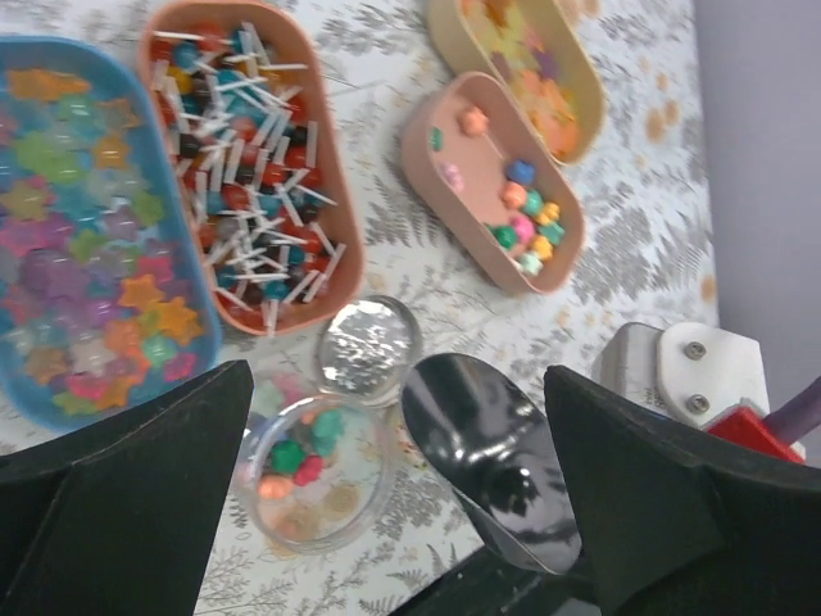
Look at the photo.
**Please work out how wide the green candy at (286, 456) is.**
0.9 inches.

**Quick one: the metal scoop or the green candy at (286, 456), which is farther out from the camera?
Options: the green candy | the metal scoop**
the green candy

